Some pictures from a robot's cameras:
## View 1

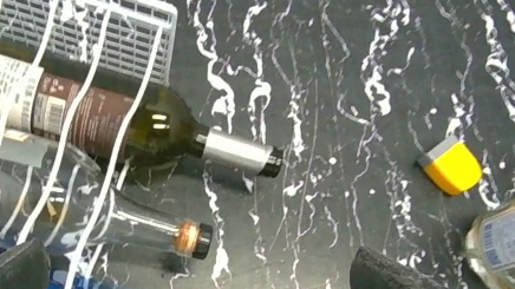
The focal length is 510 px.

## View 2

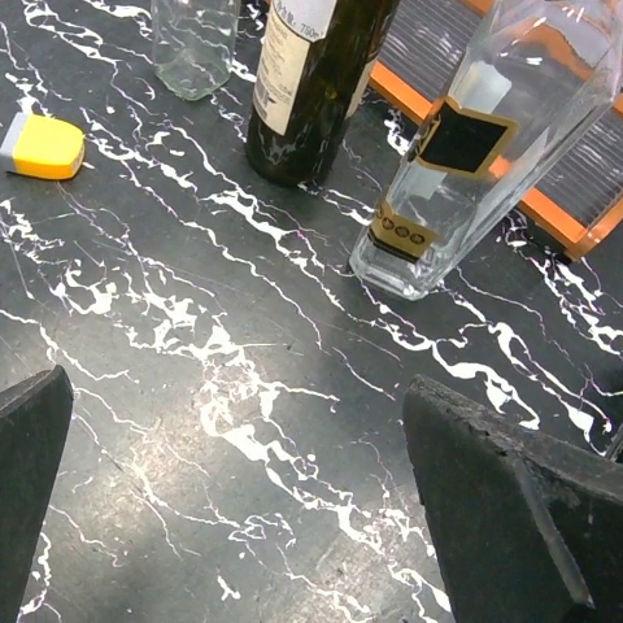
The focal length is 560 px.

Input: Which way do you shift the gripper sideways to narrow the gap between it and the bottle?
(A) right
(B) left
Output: (A)
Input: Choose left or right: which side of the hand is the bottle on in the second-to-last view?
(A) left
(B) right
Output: (A)
